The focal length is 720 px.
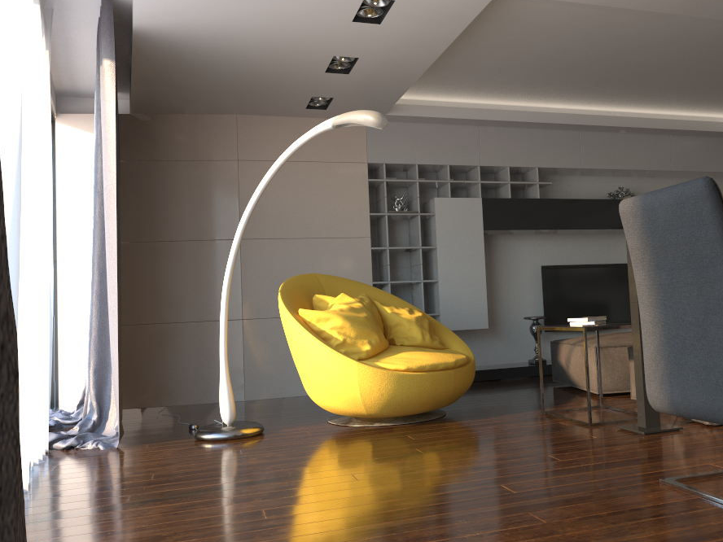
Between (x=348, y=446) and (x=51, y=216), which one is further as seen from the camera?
(x=51, y=216)

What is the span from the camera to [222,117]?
6.47 m

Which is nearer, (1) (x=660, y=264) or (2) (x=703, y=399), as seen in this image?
(2) (x=703, y=399)

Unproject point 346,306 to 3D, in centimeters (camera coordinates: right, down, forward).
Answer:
(-9, 23, 466)

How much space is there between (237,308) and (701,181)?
5.23 m

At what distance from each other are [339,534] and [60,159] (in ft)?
16.6

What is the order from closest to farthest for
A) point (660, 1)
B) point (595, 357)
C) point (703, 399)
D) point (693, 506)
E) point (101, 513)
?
point (703, 399)
point (693, 506)
point (101, 513)
point (660, 1)
point (595, 357)

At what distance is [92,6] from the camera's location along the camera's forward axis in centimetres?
471

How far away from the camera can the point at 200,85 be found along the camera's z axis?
568cm

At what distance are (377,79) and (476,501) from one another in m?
3.79

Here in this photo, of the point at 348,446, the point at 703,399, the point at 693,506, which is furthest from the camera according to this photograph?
the point at 348,446

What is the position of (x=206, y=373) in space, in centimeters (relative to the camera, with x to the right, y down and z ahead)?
(-130, 87, 633)

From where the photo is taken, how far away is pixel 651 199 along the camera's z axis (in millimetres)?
1668

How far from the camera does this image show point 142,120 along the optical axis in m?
6.43

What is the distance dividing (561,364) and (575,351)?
341 mm

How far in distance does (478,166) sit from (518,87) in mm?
906

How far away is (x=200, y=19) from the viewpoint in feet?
14.5

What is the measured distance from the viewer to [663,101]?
6868 mm

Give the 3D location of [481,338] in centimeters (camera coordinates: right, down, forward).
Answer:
(122, 70, 725)

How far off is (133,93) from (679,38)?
4251mm

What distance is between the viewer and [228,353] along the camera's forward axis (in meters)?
6.35

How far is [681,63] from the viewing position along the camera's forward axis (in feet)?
18.9

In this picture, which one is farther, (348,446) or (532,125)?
(532,125)
